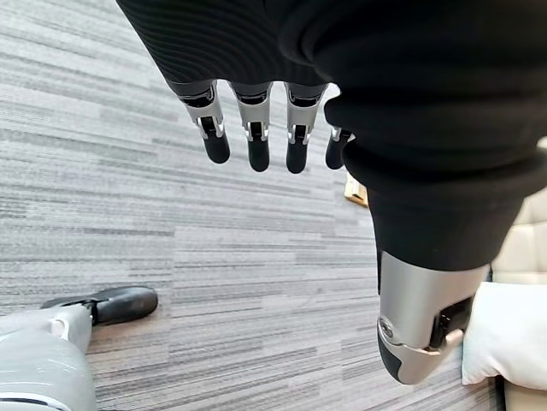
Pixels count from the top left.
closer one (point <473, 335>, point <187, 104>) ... Point <187, 104>.
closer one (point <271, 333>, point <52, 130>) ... Point <52, 130>.
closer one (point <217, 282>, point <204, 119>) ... Point <204, 119>.
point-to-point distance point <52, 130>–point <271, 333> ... 64cm.
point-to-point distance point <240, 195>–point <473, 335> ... 101cm.
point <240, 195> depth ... 68cm.
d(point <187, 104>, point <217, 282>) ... 54cm.
